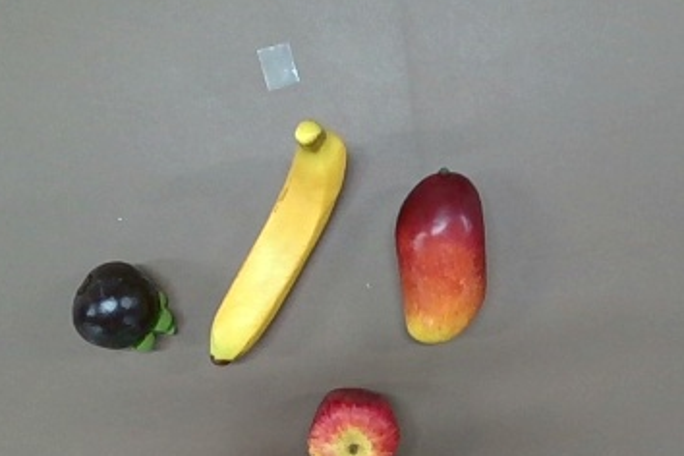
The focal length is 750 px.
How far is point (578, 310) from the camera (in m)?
0.573
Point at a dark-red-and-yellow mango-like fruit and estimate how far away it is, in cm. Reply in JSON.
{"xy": [439, 230], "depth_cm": 50.7}
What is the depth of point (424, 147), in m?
0.554
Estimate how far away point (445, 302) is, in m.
0.521
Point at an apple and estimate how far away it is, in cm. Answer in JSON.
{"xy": [352, 435], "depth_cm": 52.8}
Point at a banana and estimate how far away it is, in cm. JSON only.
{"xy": [296, 221], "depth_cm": 53.0}
